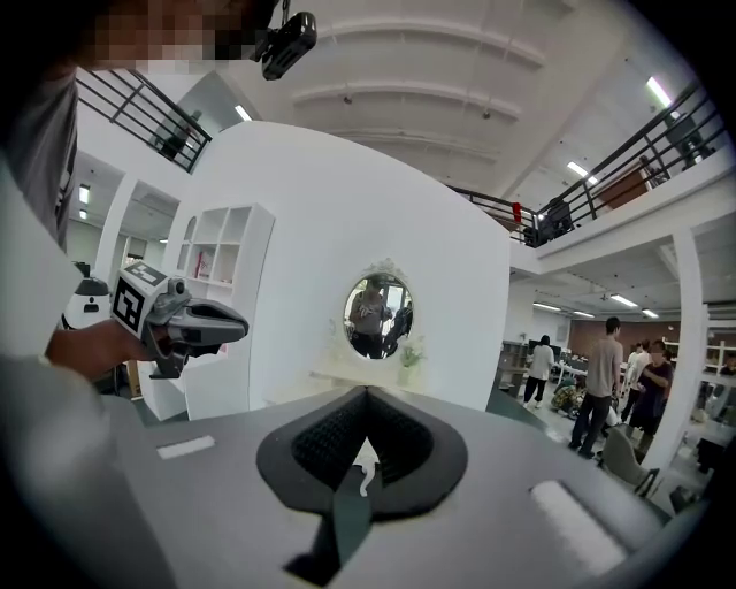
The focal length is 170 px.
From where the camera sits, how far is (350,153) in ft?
4.050

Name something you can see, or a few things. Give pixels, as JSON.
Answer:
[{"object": "mirror", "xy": [378, 315]}]

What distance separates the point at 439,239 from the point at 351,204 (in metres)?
0.689

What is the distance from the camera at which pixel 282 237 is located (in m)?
1.238

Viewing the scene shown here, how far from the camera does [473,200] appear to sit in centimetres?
294.1

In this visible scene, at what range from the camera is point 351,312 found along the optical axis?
1147 mm

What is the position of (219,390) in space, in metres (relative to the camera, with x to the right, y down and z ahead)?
(-1.049, 0.656, 0.908)

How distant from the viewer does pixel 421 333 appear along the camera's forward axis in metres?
1.081

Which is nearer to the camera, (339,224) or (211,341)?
(211,341)

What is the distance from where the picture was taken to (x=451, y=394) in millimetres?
1045

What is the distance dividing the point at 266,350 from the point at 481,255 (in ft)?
5.749

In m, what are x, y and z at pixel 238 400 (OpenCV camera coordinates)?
(-1.054, 0.842, 1.092)

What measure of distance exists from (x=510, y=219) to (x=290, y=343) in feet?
13.046

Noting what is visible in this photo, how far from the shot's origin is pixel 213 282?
1.074 metres

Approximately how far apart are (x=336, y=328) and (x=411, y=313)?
50.5 cm

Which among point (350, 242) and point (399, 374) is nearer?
point (399, 374)

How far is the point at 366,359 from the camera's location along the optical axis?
1.107 metres

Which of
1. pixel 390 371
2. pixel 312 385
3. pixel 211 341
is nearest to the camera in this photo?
pixel 211 341
